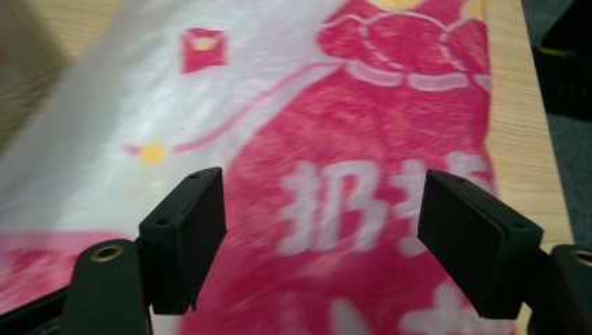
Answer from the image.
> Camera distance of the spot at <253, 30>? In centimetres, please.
18.5 centimetres
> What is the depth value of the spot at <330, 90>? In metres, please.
0.162 metres
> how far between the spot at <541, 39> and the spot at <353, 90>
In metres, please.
1.373 metres
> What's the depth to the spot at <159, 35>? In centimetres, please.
18.5 centimetres
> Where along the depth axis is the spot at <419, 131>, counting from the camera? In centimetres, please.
15.2 centimetres
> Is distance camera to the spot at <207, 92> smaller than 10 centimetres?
no
